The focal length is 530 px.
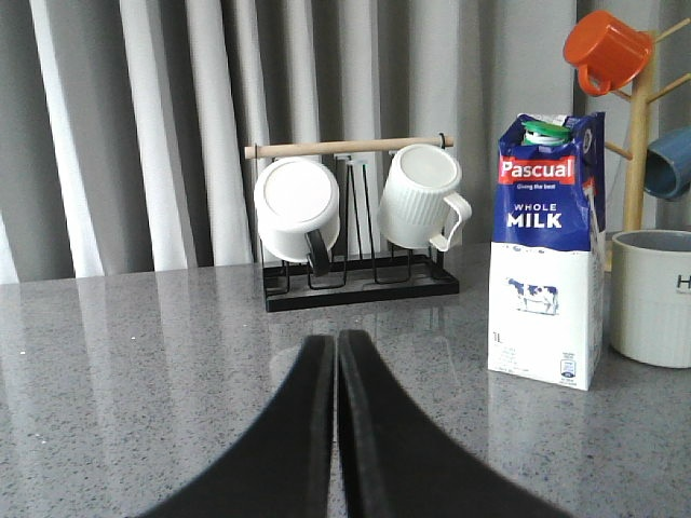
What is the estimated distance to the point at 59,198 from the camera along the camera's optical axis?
771 millimetres

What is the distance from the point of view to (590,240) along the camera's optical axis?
1.273 feet

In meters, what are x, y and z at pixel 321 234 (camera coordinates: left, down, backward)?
(0.025, -0.001, -0.537)

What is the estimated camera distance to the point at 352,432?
0.082 meters

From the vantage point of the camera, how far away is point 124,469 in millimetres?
335

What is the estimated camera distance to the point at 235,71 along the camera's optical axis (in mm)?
731

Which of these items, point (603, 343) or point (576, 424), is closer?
point (576, 424)

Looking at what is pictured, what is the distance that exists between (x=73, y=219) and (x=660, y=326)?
2.316 feet

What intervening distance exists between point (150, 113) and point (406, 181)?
1.251ft

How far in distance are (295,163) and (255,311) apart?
0.563ft

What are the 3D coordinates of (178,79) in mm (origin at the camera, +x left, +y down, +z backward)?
(234, -218, -746)

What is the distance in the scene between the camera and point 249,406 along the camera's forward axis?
40.0 cm

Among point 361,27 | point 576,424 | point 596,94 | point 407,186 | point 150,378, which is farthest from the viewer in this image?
point 361,27

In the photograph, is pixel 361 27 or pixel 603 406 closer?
pixel 603 406

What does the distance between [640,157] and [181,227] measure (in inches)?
24.29

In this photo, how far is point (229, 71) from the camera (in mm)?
733

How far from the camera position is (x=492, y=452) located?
335 mm
